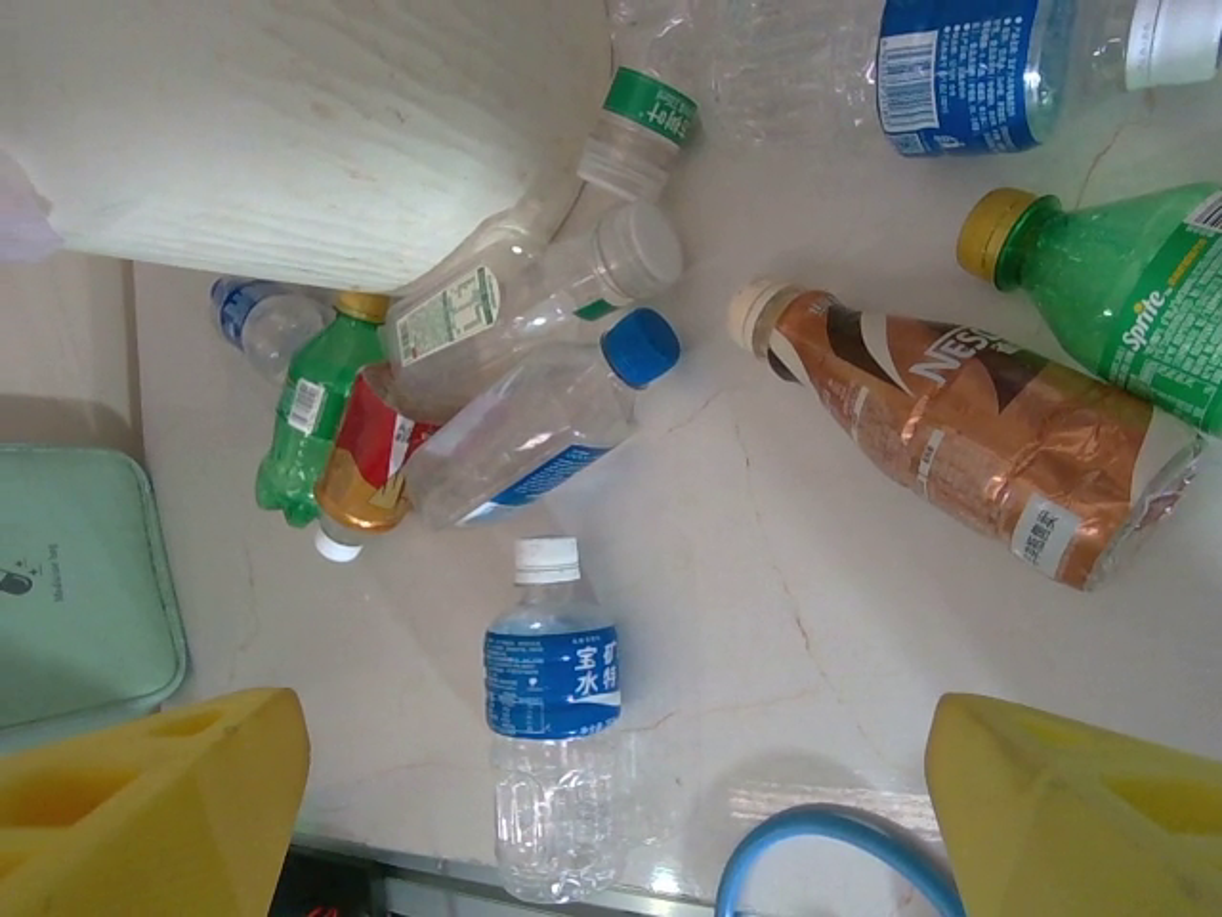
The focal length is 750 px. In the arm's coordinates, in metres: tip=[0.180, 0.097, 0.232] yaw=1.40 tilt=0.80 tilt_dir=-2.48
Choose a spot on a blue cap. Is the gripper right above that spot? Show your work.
Blue cap: at (642, 344)
Where the gripper would land: (990, 571)
Offset right in the image ≈ -0.127 m
Offset up in the image ≈ 0.091 m
Image right, in the arm's axes = (cos(yaw), sin(yaw)) = (cos(1.40), sin(1.40)) = (0.170, 0.985)
Image up, in the arm's axes = (-sin(yaw), cos(yaw)) = (-0.985, 0.170)
Move = offset right * image right + offset up * image up = -0.127 * (0.170, 0.985) + 0.091 * (-0.985, 0.170) = (-0.111, -0.110) m
Goal = tip + move = (0.180, 0.097) + (-0.111, -0.110) = (0.069, -0.013) m
Length of the move = sqrt((-0.111)^2 + (-0.110)^2) = 0.156 m
Lined up (within 0.02 m)? 0.156 >= 0.02, so no
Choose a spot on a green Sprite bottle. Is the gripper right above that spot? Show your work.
Green Sprite bottle: at (1121, 276)
Where the gripper would land: (990, 571)
Offset right in the image ≈ 0.045 m
Offset up in the image ≈ 0.089 m
Image right, in the arm's axes = (cos(yaw), sin(yaw)) = (cos(1.40), sin(1.40)) = (0.170, 0.985)
Image up, in the arm's axes = (-sin(yaw), cos(yaw)) = (-0.985, 0.170)
Move = offset right * image right + offset up * image up = 0.045 * (0.170, 0.985) + 0.089 * (-0.985, 0.170) = (-0.080, 0.059) m
Goal = tip + move = (0.180, 0.097) + (-0.080, 0.059) = (0.100, 0.156) m
Length of the move = sqrt((-0.080)^2 + 0.059^2) = 0.099 m
Lined up (within 0.02 m)? 0.099 >= 0.02, so no
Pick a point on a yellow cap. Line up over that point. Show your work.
Yellow cap: at (990, 220)
Where the gripper would land: (990, 571)
Offset right in the image ≈ 0.008 m
Offset up in the image ≈ 0.117 m
Image right, in the arm's axes = (cos(yaw), sin(yaw)) = (cos(1.40), sin(1.40)) = (0.170, 0.985)
Image up, in the arm's axes = (-sin(yaw), cos(yaw)) = (-0.985, 0.170)
Move = offset right * image right + offset up * image up = 0.008 * (0.170, 0.985) + 0.117 * (-0.985, 0.170) = (-0.114, 0.028) m
Goal = tip + move = (0.180, 0.097) + (-0.114, 0.028) = (0.066, 0.125) m
Length of the move = sqrt((-0.114)^2 + 0.028^2) = 0.117 m
Lined up already (within 0.02 m)? 0.117 >= 0.02, so no
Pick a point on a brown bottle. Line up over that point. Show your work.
Brown bottle: at (1037, 453)
Where the gripper would land: (990, 571)
Offset right in the image ≈ 0.025 m
Offset up in the image ≈ 0.040 m
Image right, in the arm's axes = (cos(yaw), sin(yaw)) = (cos(1.40), sin(1.40)) = (0.170, 0.985)
Image up, in the arm's axes = (-sin(yaw), cos(yaw)) = (-0.985, 0.170)
Move = offset right * image right + offset up * image up = 0.025 * (0.170, 0.985) + 0.040 * (-0.985, 0.170) = (-0.035, 0.031) m
Goal = tip + move = (0.180, 0.097) + (-0.035, 0.031) = (0.145, 0.128) m
Length of the move = sqrt((-0.035)^2 + 0.031^2) = 0.047 m
Lined up already (within 0.02 m)? 0.047 >= 0.02, so no
